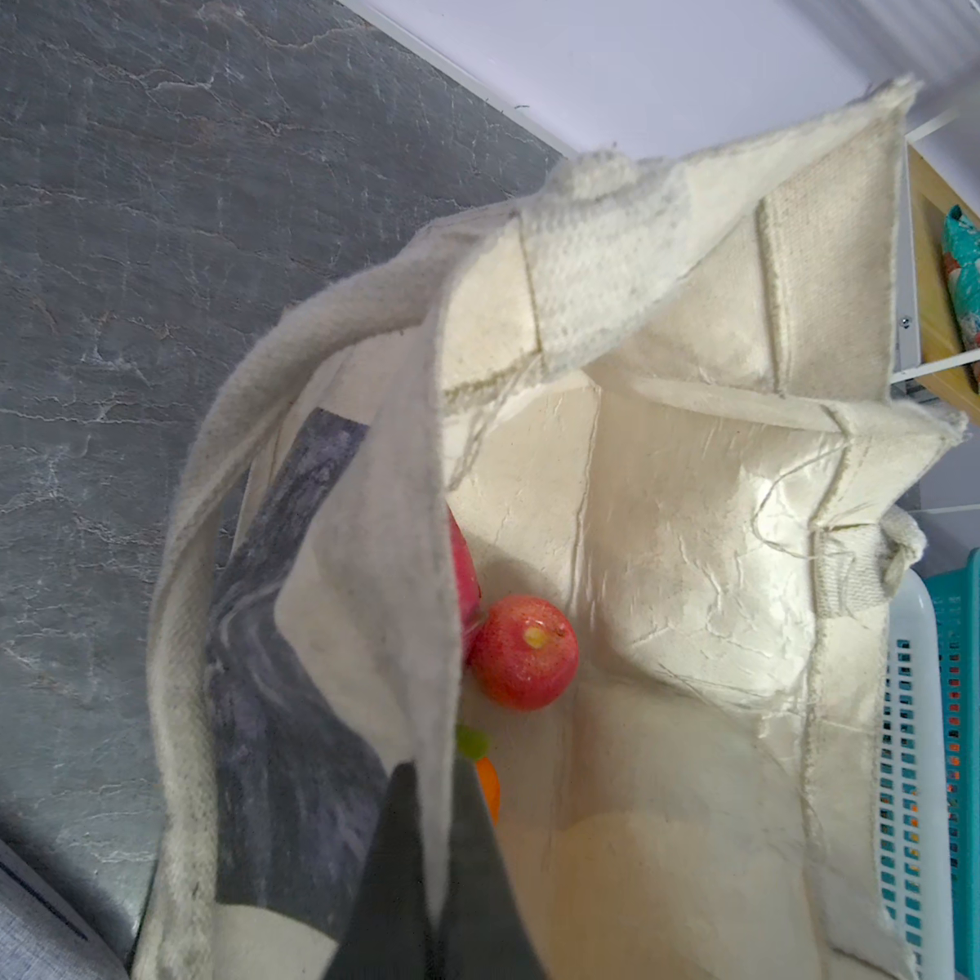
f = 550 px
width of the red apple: 2 inches.
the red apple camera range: 12 inches.
